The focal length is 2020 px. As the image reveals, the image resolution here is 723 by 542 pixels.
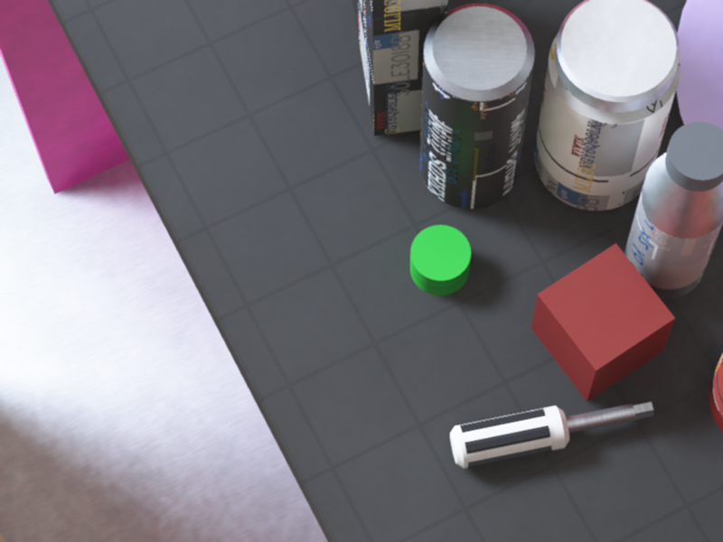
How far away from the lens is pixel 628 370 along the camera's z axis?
3.385 feet

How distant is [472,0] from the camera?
112.3 centimetres

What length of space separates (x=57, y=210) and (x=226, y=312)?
3.066ft

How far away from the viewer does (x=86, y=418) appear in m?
1.88

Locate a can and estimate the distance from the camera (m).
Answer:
[474,104], 0.957 m

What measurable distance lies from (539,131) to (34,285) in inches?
38.37

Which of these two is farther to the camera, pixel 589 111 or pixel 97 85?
pixel 97 85

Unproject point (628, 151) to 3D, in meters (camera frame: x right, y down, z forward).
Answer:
(0.133, -0.060, 1.003)

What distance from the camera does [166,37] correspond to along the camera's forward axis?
43.95 inches

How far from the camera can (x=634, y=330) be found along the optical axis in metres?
1.00

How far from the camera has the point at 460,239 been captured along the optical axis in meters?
1.04

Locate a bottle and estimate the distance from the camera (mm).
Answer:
(680,211), 959 mm

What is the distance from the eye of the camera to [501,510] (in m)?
1.01

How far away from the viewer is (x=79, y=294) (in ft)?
6.32

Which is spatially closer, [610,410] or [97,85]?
[610,410]

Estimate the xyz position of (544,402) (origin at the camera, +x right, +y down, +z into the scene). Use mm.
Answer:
(94, 67, 1034)

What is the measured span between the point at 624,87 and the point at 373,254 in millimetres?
179

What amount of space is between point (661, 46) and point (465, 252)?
0.15 metres

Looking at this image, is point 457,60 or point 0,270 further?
point 0,270
